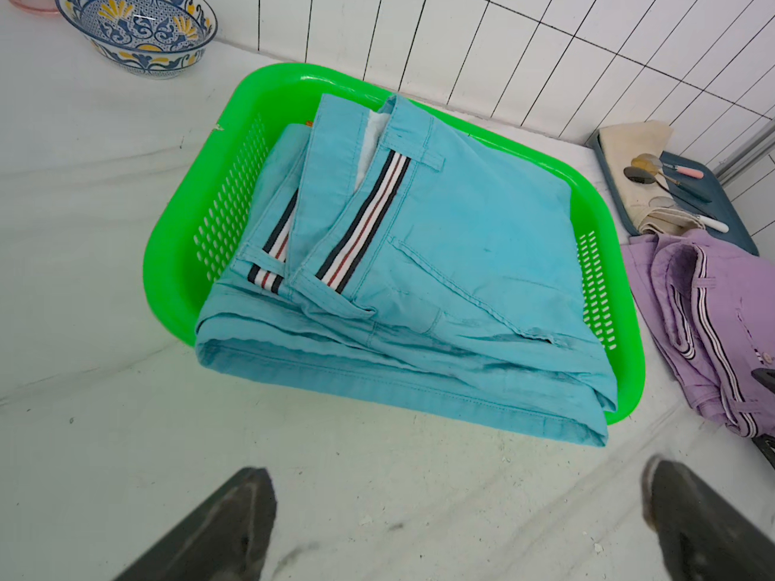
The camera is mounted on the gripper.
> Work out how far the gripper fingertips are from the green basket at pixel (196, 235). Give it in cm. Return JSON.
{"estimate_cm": 21.4}
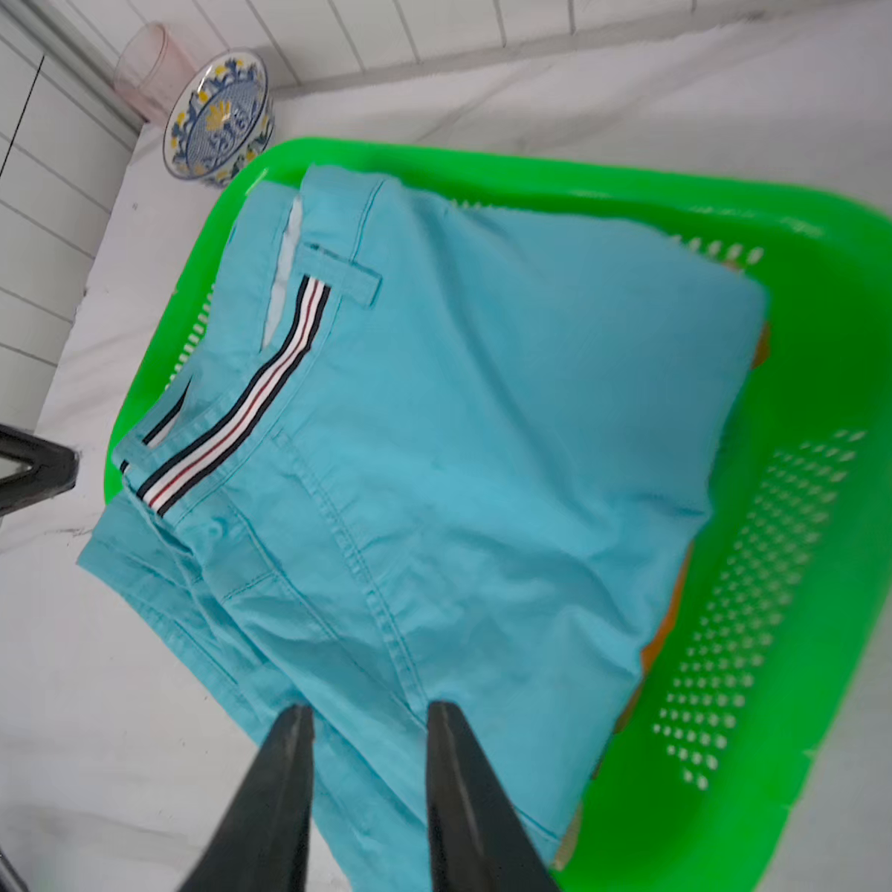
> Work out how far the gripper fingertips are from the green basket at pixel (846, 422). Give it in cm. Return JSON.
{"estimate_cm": 19.5}
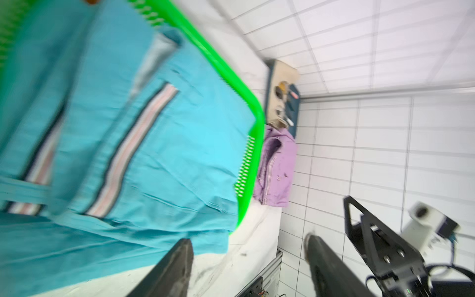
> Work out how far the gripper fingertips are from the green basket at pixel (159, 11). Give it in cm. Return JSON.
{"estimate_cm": 26.3}
